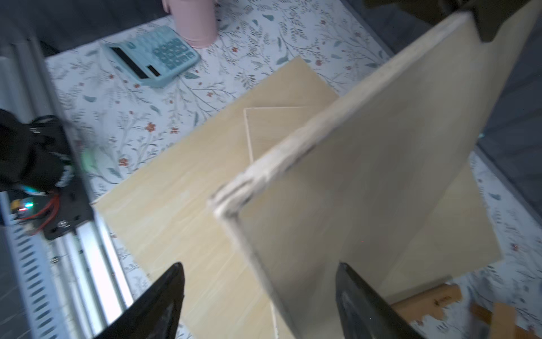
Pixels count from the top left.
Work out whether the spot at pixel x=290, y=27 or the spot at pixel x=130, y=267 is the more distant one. spot at pixel x=290, y=27
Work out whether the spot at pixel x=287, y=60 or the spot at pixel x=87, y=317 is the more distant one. spot at pixel x=287, y=60
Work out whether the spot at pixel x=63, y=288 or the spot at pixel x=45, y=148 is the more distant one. spot at pixel x=45, y=148
